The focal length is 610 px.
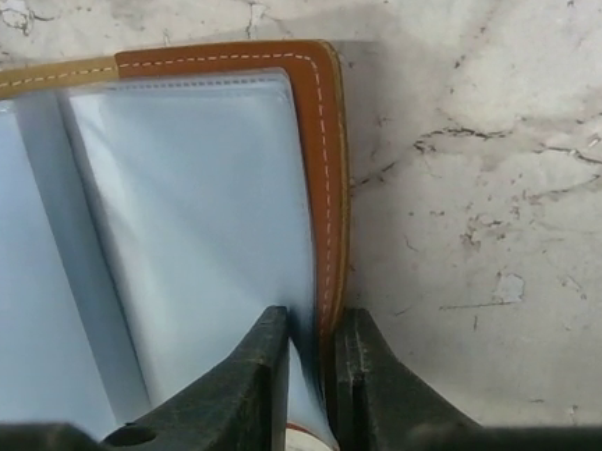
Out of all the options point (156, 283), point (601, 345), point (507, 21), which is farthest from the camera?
point (156, 283)

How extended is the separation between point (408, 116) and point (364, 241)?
32 millimetres

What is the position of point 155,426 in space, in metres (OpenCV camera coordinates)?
(-0.018, 0.026, 0.077)

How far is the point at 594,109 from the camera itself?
0.378 ft

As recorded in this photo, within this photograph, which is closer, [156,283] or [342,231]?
[342,231]

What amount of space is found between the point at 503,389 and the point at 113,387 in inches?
4.00

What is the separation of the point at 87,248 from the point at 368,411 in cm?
9.5

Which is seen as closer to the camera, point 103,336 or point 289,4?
point 289,4

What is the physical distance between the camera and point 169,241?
0.148 metres

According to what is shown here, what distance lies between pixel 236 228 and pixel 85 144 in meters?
0.041

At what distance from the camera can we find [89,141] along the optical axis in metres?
0.144

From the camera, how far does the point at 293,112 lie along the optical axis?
0.125 metres

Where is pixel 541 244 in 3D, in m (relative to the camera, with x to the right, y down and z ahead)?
(0.053, 0.004, 0.129)

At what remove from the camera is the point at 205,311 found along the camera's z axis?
153 mm

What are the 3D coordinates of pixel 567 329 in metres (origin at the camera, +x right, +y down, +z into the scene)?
(0.062, 0.024, 0.135)

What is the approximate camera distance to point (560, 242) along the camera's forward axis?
12.8 centimetres

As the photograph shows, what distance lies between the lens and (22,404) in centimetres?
16.3

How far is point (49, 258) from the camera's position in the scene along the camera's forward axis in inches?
5.78

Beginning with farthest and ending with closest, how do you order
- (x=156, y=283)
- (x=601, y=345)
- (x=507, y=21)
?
(x=156, y=283), (x=601, y=345), (x=507, y=21)

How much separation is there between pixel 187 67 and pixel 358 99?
0.124ft

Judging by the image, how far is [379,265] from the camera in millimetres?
143

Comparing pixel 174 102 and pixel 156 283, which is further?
pixel 156 283

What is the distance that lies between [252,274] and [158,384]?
0.051 metres
